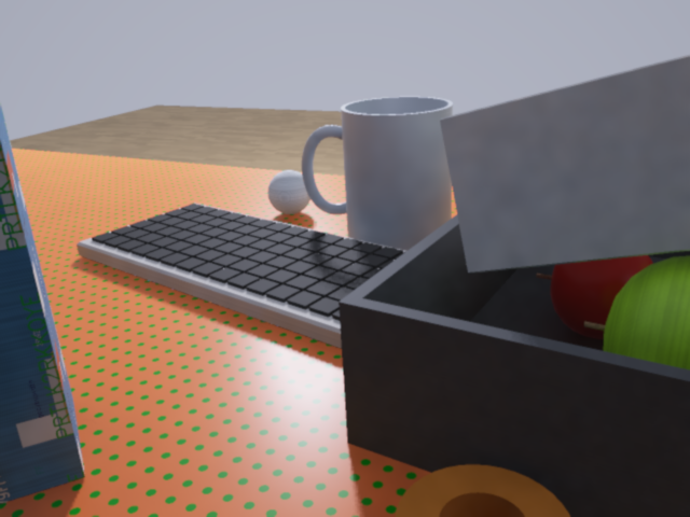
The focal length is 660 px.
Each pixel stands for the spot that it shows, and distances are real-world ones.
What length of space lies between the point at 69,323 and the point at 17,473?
176mm

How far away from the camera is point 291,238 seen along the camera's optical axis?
20.91 inches

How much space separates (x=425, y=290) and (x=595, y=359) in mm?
124

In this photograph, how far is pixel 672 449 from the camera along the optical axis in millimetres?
227

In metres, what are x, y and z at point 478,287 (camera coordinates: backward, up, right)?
(-0.417, -0.018, 0.085)

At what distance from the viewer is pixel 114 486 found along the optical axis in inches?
11.55

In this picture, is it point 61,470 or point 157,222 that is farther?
point 157,222

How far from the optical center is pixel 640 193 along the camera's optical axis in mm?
281

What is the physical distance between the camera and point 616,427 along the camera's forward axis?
23.6cm

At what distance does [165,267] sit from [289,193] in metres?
0.164

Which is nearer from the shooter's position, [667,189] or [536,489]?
[536,489]

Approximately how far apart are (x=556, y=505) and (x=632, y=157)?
0.147 meters

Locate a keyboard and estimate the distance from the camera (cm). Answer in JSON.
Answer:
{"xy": [246, 264], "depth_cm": 48.5}

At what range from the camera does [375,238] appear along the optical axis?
0.528 metres

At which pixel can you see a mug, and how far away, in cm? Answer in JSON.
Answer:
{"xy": [388, 169], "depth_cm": 50.2}

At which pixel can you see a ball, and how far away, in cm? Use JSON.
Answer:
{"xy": [288, 193], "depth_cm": 61.8}

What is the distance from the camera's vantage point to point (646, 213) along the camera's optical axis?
0.924ft

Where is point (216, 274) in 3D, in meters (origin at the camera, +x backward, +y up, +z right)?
(-0.470, -0.011, -0.092)

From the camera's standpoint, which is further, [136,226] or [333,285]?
[136,226]

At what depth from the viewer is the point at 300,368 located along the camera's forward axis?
378mm
